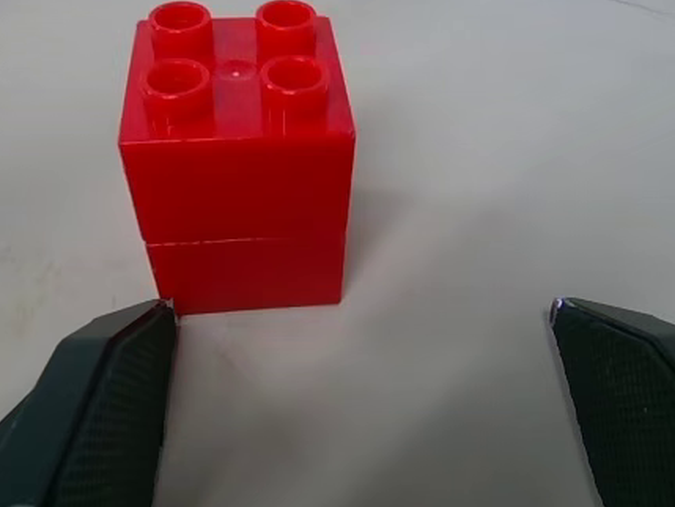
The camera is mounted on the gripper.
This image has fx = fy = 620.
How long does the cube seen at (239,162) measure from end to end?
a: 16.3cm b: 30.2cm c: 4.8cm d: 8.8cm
c
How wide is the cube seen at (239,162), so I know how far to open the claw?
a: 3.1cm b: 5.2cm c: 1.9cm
a
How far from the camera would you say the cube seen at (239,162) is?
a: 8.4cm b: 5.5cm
a
